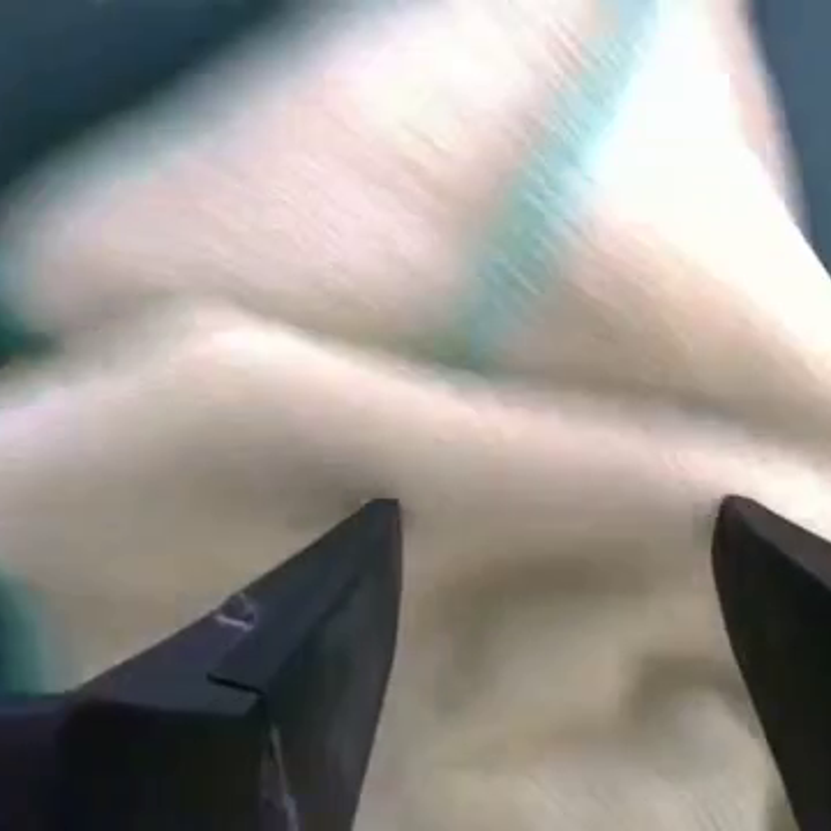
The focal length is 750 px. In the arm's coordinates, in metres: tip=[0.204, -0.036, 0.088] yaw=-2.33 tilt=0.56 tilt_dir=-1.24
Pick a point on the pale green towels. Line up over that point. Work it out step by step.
Pale green towels: at (460, 462)
Going straight down, the gripper lands at: (569, 541)
Offset right in the picture ≈ -0.017 m
Offset up in the picture ≈ 0.011 m
Picture right, in the arm's axes = (cos(yaw), sin(yaw)) = (cos(-2.33), sin(-2.33)) = (-0.688, -0.725)
Picture up, in the arm's axes = (-sin(yaw), cos(yaw)) = (0.725, -0.688)
Move = offset right × picture right + offset up × picture up = -0.017 × (-0.688, -0.725) + 0.011 × (0.725, -0.688) = (0.020, 0.005) m
New position = tip + move = (0.204, -0.036) + (0.020, 0.005) = (0.224, -0.031) m
Distance to move = √(0.020² + 0.005²) = 0.021 m
Lined up already (within 0.02 m)? 0.021 ≥ 0.02, so no
